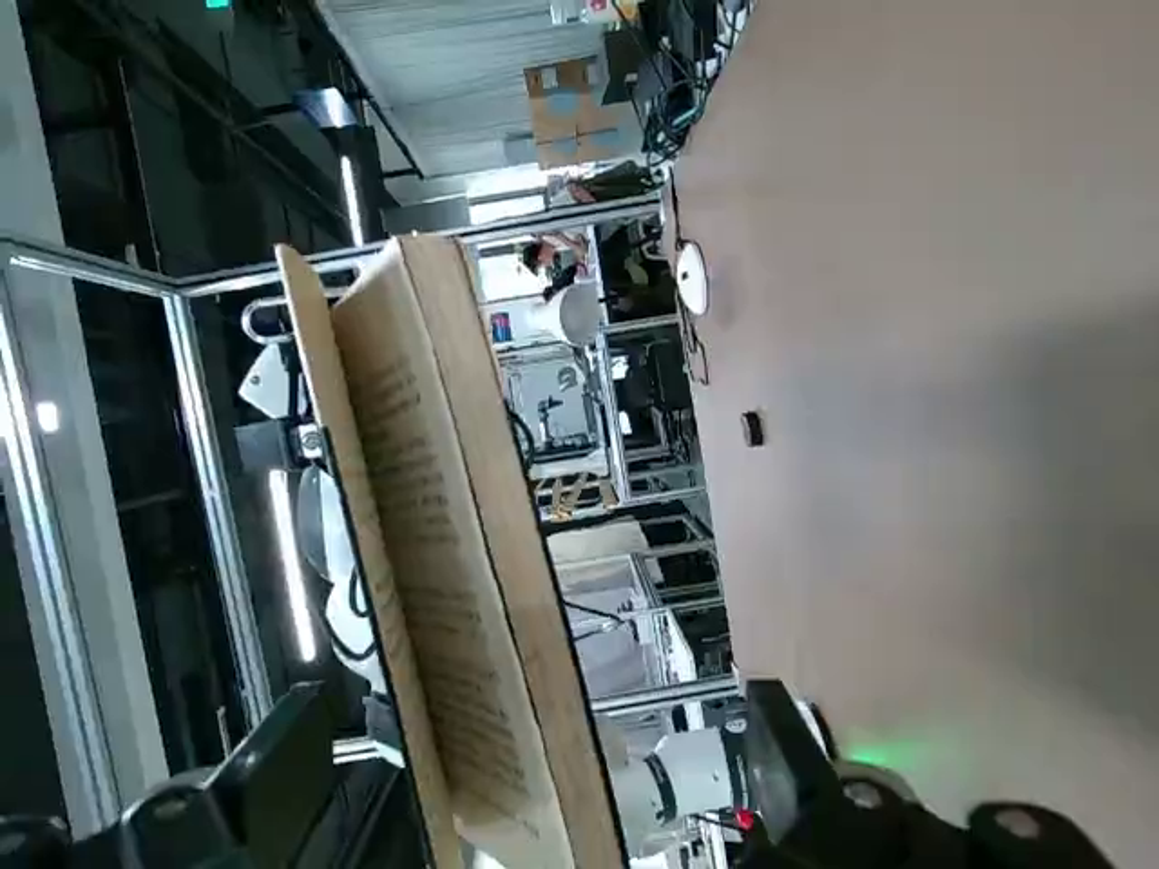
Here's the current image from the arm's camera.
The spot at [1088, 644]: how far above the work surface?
Approximately 0.0 cm
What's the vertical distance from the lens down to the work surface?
Approximately 28.9 cm
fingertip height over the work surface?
Approximately 30.5 cm
